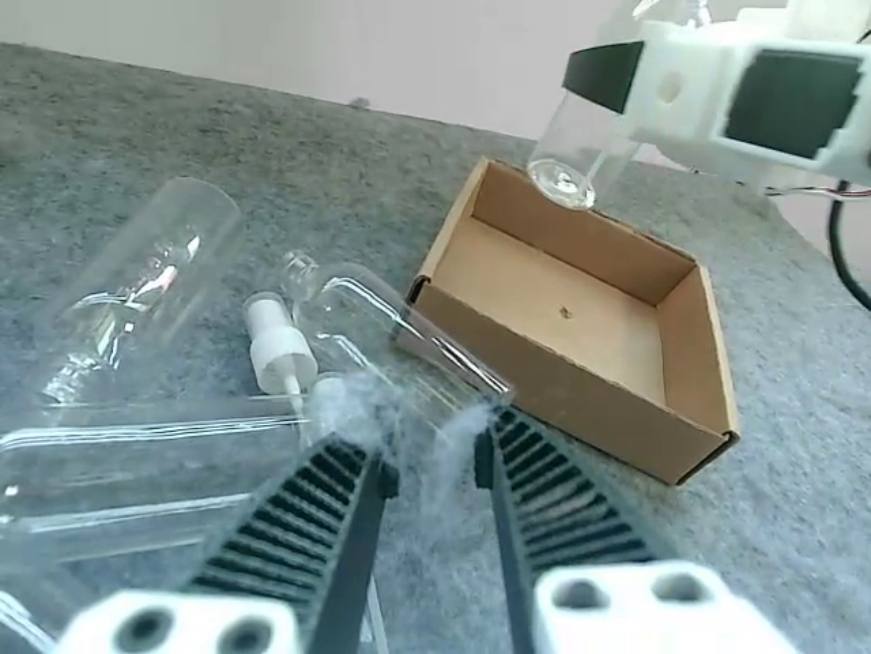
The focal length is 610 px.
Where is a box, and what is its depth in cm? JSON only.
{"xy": [681, 307], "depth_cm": 37.6}
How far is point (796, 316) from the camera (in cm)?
48.3
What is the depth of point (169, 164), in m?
0.325
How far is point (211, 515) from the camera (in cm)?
19.8
